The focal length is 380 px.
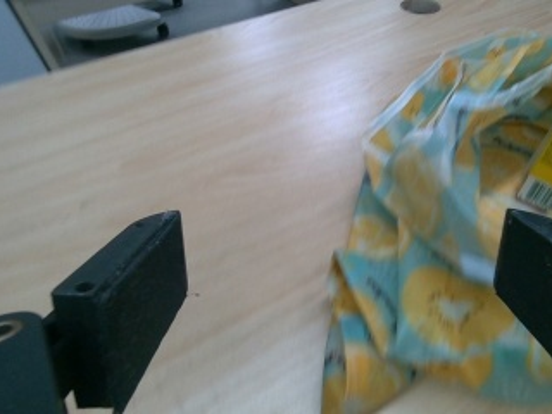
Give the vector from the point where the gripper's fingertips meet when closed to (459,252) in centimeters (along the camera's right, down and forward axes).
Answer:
(7.1, 1.4, 6.1)

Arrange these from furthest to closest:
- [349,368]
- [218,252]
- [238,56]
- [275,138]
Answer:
[238,56], [275,138], [218,252], [349,368]

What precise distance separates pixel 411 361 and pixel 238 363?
0.272 ft

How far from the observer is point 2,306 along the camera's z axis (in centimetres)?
22.0

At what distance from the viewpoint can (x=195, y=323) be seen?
0.20 m

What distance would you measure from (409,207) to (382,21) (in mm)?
323

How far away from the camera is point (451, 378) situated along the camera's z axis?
167mm

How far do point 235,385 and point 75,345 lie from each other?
133 mm

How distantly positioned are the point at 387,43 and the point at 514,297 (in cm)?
36.9

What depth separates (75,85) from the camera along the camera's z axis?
1.231ft

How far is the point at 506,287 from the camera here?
8.9cm

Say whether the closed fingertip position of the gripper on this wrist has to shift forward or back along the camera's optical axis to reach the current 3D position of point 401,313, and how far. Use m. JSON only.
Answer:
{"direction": "forward", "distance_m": 0.056}

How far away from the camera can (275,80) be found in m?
0.36

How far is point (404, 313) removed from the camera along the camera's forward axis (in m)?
0.17

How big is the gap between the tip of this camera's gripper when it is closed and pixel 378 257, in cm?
9.1

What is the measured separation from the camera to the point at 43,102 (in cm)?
35.8

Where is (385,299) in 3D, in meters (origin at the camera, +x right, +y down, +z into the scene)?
(0.053, 0.044, 0.176)

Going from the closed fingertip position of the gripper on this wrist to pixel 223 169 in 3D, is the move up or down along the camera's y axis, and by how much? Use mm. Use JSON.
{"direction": "up", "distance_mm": 35}

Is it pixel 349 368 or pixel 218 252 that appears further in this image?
pixel 218 252

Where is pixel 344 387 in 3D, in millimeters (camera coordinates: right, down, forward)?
(29, 77, 159)

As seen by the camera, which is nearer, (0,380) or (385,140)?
(0,380)

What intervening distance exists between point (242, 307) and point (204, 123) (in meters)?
0.17

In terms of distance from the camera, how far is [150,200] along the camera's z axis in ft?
0.87

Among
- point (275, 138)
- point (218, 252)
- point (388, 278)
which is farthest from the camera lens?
point (275, 138)

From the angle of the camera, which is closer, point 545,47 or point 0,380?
point 0,380

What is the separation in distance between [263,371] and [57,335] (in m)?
0.14

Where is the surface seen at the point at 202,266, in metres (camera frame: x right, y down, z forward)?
(-0.043, 0.035, 0.227)
